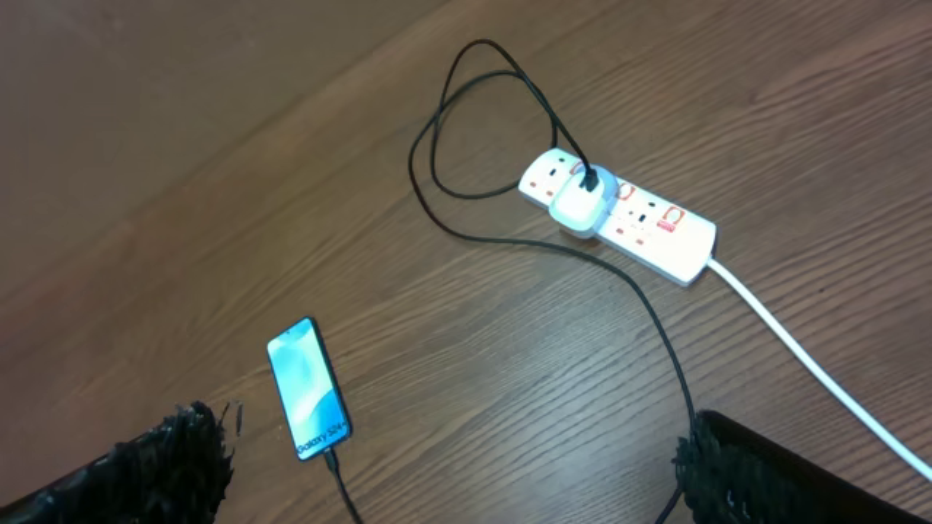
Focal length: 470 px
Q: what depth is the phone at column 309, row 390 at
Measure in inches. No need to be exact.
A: approx. 22 in
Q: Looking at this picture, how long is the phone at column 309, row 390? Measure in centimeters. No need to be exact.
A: approx. 16 cm
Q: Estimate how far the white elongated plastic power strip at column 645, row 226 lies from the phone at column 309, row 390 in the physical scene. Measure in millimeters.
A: approx. 425 mm
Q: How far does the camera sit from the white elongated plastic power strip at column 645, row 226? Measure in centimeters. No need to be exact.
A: approx. 47 cm
